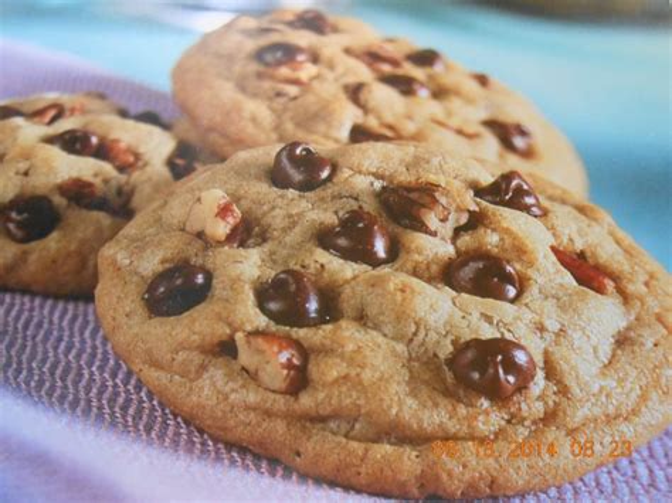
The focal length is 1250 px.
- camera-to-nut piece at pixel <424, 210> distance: 0.168 m.
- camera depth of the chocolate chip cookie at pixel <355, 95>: 0.208 m.
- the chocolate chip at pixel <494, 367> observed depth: 0.150 m.
